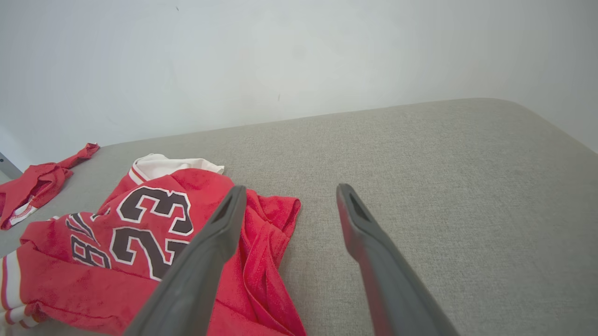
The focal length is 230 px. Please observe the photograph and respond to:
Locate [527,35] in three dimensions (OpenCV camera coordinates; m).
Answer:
(0.479, -0.317, 0.446)

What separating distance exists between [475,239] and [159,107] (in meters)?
0.808

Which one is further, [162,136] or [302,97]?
[162,136]

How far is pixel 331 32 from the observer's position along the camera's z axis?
19.93 inches

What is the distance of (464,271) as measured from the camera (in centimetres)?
18.5

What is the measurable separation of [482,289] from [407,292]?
0.552 ft

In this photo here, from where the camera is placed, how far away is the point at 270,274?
0.639 ft

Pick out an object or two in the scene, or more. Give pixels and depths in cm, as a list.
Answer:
- crumpled red jersey (140,224): 22.5 cm
- white wall (299,55): 54.4 cm

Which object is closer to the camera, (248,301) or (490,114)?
(248,301)

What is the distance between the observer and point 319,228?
24.0 centimetres

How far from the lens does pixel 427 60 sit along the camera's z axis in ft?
1.672

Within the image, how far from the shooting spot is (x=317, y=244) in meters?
0.228

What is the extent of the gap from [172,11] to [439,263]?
72.1 cm

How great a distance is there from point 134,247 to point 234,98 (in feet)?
1.675

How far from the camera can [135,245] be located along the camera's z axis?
226mm

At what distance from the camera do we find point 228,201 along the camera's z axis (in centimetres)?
9.8

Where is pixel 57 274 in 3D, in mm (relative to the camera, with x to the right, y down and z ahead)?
(-260, 95, 231)

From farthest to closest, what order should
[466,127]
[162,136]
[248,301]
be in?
[162,136] > [466,127] > [248,301]
